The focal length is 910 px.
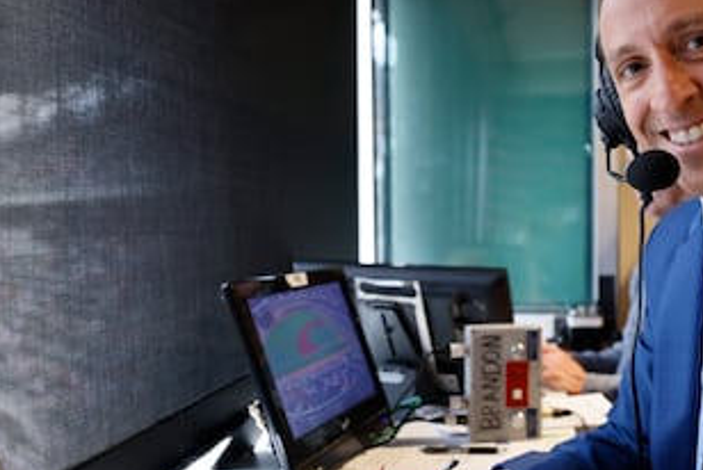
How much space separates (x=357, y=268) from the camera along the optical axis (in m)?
2.22

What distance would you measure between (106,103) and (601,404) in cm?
125

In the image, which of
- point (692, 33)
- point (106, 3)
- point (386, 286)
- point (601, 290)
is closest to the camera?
point (692, 33)

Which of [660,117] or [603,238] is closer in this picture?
[660,117]

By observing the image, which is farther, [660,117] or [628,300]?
[628,300]

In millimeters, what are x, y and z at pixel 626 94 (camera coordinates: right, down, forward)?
(361, -185, 1173)

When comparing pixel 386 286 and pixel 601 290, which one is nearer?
pixel 386 286

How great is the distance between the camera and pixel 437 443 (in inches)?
66.2

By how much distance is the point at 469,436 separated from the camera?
170 cm

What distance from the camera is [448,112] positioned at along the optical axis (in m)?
3.56

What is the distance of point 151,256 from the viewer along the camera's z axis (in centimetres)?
155

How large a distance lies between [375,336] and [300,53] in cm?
78

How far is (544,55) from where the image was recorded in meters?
3.47

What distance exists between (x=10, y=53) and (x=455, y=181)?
2536 mm

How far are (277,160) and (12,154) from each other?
1129mm

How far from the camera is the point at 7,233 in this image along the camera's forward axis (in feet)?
3.71

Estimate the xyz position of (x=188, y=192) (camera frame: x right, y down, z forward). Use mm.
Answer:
(-292, -74, 1709)

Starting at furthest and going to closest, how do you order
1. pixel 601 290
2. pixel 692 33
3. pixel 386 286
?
pixel 601 290 → pixel 386 286 → pixel 692 33

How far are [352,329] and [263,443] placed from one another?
27 cm

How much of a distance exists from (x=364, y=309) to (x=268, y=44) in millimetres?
670

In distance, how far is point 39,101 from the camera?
1.22 m

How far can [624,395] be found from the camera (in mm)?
1381

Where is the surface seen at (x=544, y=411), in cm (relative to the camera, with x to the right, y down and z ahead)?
(42, 38, 192)
